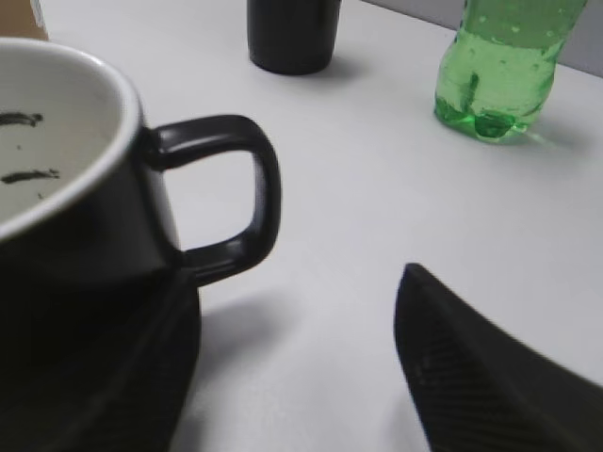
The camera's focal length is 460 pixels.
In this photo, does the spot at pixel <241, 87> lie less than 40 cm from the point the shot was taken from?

yep

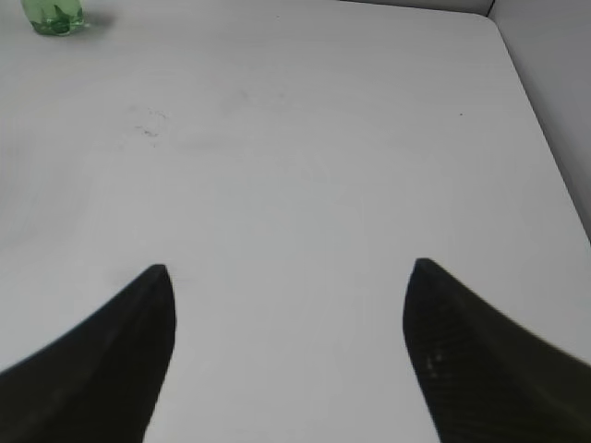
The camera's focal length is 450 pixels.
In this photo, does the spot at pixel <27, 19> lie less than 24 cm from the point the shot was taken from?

nope

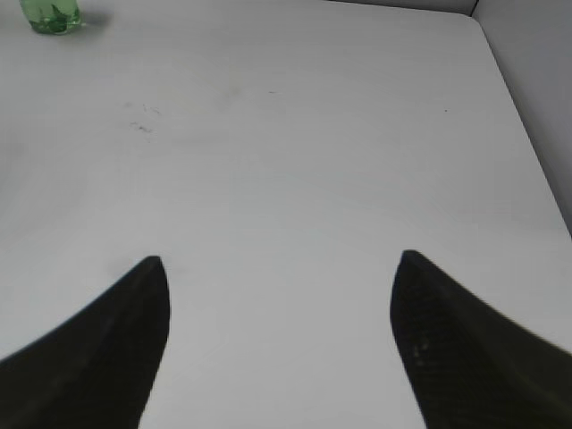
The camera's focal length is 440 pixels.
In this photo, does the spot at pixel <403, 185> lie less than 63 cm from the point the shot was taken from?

yep

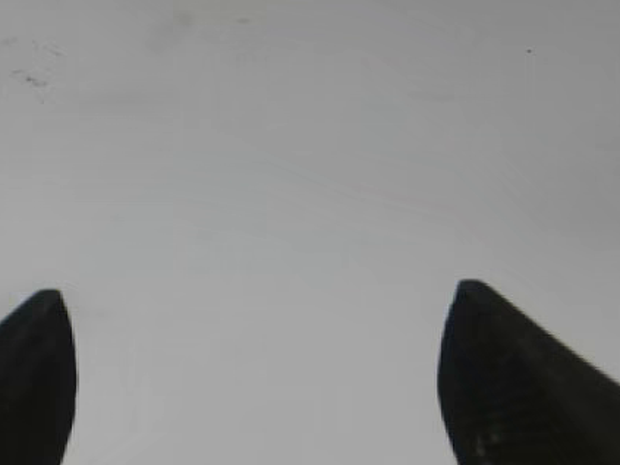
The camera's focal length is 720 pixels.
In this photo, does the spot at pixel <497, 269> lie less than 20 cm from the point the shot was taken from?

nope

